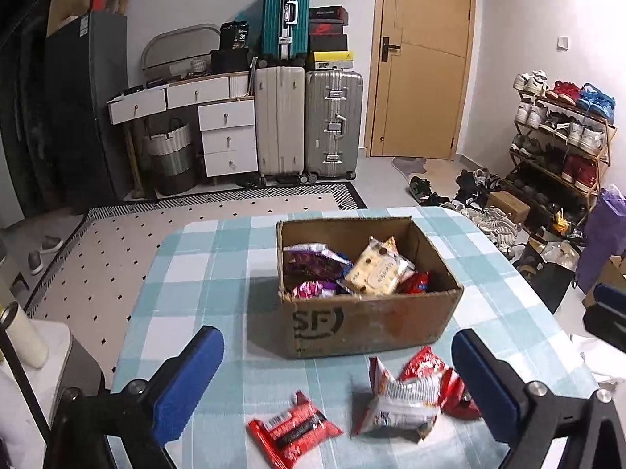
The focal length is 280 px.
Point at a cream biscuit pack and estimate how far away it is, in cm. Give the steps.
Position in the image: (376, 273)
Opposite edges: (357, 260), (397, 286)
Span in pixels = sqrt((397 - 357)^2 + (286 - 260)^2) = 48 px
True span ≈ 6.9 cm
Distance from the camera = focal length * true span / span in pixels = 280 * 6.9 / 48 = 40.2 cm
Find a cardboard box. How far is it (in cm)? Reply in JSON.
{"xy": [367, 327], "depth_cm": 34.0}
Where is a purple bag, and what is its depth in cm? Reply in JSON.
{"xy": [314, 255], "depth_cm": 41.9}
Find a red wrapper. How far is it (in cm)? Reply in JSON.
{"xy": [294, 432], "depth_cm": 26.1}
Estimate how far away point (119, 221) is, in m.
1.59
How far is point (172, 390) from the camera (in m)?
0.07
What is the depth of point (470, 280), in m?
0.53
